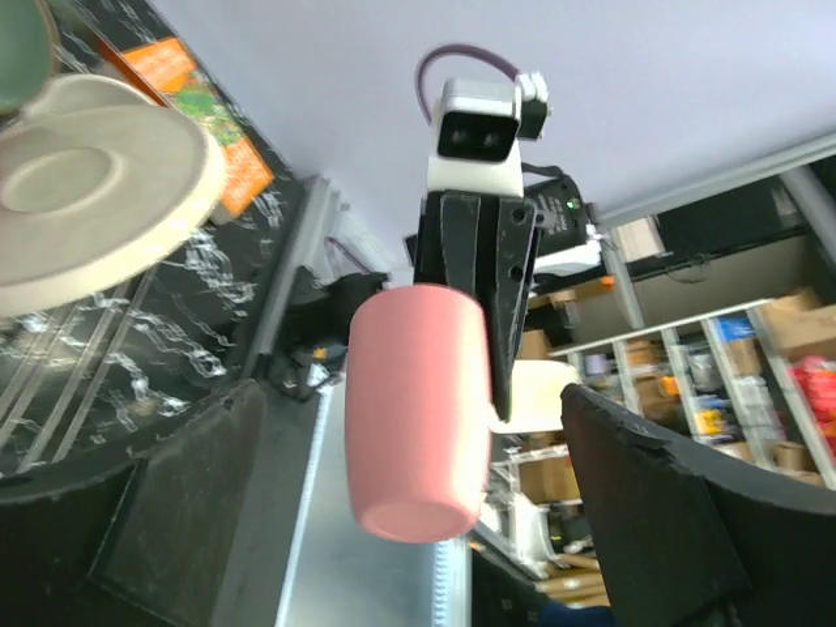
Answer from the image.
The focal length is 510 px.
**Can you estimate how wide the frosted pink cup actually is, in cm? Use a full sentence.**
The width across the frosted pink cup works out to 6.4 centimetres.

**Estimate depth: the white plate at (106, 188). Report lengths in cm. Use a full sentence.**
Seen from the camera, the white plate at (106, 188) lies at a depth of 32.1 centimetres.

**Looking at this picture, how long is the frosted pink cup, in cm? Use a full sentence.**
The physical length of the frosted pink cup comes to roughly 11.7 centimetres.

